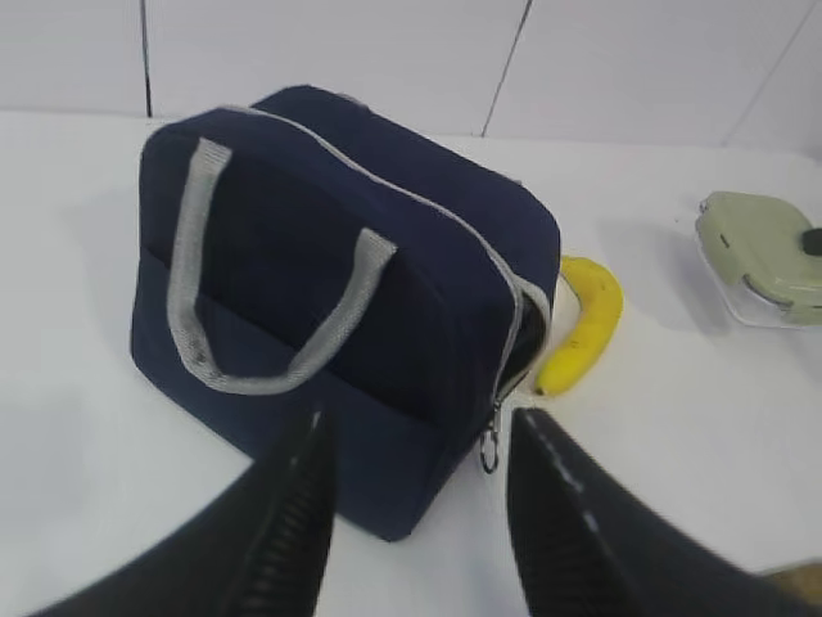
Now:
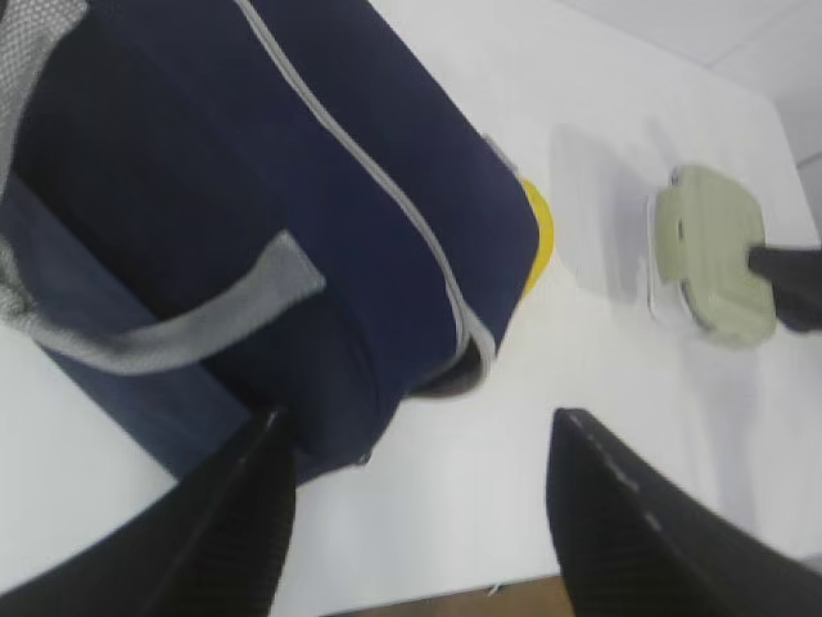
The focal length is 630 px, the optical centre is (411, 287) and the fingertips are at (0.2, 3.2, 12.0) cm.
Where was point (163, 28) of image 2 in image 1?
[270, 144]
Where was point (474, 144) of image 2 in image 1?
[486, 173]
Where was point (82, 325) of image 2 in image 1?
[258, 373]
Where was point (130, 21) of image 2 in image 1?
[251, 145]
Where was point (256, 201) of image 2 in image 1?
[345, 220]
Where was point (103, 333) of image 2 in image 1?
[272, 372]
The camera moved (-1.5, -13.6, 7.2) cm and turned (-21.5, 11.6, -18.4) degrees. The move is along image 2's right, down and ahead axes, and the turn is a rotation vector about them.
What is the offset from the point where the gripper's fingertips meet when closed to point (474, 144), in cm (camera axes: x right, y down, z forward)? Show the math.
In image 1: (486, 173)
Lens distortion: small
With the camera's turn undone = (486, 173) rotated by (21.5, -11.6, 18.4) degrees = (439, -82)
Shift in y = -82 − 144 = -226 px
Pixels from centre = -82 − 287 = -369 px
Depth = (focal length × move down − pixels from centre × move ahead) / shift = (630 × (-13.6) − (-369) × 7.2) / (-226) = (-8568 − (-2656.8)) / (-226) = -5911.2 / (-226) = 26.2 cm
Right of the camera = (x − centre x) × depth / focal length = (474 − 411) × 26.2 / 630 = 2.6 cm
Down from the camera = (y − centre y) × depth / focal length = (144 − 287) × 26.2 / 630 = -5.9 cm
From the fingertips = (right, down, depth) − fingertips = (2.6, -5.9, 26.2) − (0.2, 3.2, 12.0) = (2.4, -9.1, 14.2) cm
Between the fingers? no
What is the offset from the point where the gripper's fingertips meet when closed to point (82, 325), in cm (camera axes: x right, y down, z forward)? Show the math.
In image 1: (258, 373)
Lens distortion: small
With the camera's turn undone = (258, 373) rotated by (21.5, -11.6, 18.4) degrees = (125, 51)
Shift in y = 51 − 325 = -274 px
Pixels from centre = 51 − 287 = -236 px
Depth = (focal length × move down − pixels from centre × move ahead) / shift = (630 × (-13.6) − (-236) × 7.2) / (-274) = (-8568 − (-1699.2)) / (-274) = -6868.8 / (-274) = 25.1 cm
Right of the camera ≈ -12.9 cm
Down from the camera ≈ 1.5 cm
From the fingertips = (right, down, depth) − fingertips = (-12.9, 1.5, 25.1) − (0.2, 3.2, 12.0) = (-13.1, -1.7, 13.1) cm
Between the fingers? no
